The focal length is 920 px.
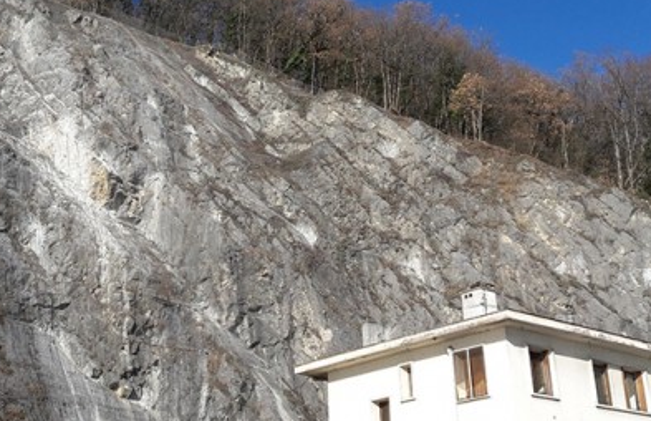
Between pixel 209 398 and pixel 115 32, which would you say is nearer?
pixel 209 398

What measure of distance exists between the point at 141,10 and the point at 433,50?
2194 cm

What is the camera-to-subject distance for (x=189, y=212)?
40.6 metres

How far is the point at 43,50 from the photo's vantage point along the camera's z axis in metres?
45.2

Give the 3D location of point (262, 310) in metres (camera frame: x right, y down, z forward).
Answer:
(-2.67, 4.24, 39.17)

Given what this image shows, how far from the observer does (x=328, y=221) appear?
155 feet

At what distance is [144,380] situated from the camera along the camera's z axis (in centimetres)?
3286

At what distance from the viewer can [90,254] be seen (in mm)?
35928

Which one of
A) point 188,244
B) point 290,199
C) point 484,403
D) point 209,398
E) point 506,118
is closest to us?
point 484,403

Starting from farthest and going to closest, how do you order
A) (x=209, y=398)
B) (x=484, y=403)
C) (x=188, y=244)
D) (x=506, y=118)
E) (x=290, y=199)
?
(x=506, y=118), (x=290, y=199), (x=188, y=244), (x=209, y=398), (x=484, y=403)

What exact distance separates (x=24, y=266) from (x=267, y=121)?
2312 cm

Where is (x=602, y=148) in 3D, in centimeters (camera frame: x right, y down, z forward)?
(2080, -468, 6888)

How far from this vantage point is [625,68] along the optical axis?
70199mm

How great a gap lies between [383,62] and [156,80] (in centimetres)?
2354

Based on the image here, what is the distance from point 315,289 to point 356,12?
110 feet

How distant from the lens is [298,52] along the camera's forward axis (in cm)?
6587

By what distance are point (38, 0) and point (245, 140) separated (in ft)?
43.2

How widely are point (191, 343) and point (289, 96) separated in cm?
2558

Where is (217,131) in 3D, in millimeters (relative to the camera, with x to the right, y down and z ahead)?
(-5626, -4116, 47894)

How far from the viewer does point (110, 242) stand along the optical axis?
36.8 metres

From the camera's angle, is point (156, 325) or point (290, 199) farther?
point (290, 199)

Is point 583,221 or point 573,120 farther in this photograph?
point 573,120

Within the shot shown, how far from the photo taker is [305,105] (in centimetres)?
5708
